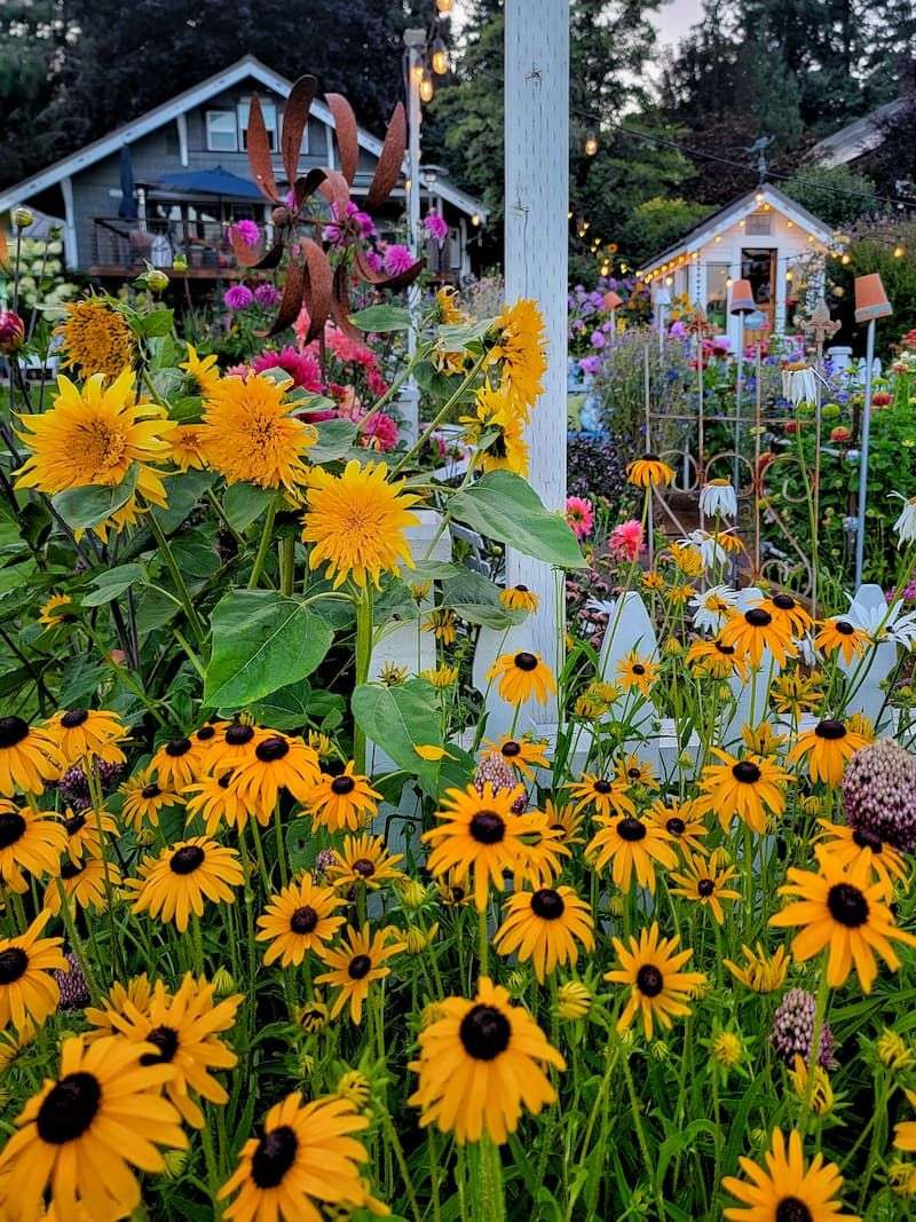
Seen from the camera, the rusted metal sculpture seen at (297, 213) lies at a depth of 411.6 centimetres.
